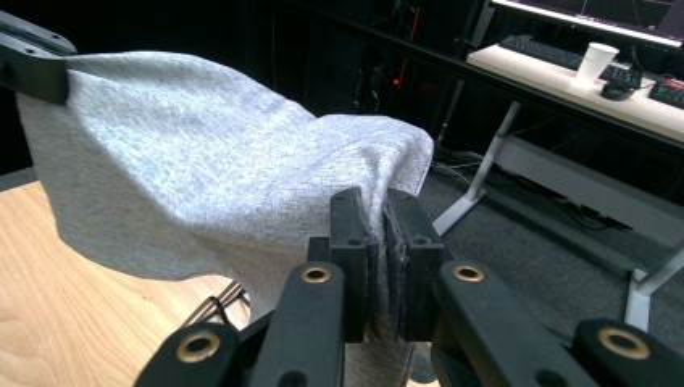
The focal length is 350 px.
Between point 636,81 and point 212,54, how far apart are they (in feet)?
4.799

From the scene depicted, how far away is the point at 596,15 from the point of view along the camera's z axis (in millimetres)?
1133

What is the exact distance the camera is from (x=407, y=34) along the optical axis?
1.865 m

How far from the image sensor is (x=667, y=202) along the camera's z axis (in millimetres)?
1241

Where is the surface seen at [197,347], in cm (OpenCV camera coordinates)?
(-2.3, 2.4, 5.6)

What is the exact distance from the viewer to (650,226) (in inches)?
50.82

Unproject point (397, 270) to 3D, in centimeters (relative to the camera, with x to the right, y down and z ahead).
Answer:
(1.4, 1.9, 8.6)

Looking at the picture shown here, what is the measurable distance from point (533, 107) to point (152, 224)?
92.6 centimetres

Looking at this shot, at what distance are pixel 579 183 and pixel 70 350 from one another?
1.610 meters

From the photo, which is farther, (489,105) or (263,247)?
(489,105)

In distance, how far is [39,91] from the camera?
0.160 metres

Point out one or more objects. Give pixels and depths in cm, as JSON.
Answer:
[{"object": "white cup", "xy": [594, 62], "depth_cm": 98.5}, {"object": "cloth", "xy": [200, 176], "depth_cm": 17.3}]

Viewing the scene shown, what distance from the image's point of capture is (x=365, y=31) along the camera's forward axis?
3.488ft

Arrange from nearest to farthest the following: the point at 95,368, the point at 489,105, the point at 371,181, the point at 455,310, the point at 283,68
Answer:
the point at 455,310
the point at 371,181
the point at 95,368
the point at 283,68
the point at 489,105

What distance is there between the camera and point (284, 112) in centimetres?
20.8

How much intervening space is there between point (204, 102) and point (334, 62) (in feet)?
4.747

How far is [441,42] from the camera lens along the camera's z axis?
1764mm

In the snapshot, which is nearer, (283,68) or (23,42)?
(23,42)
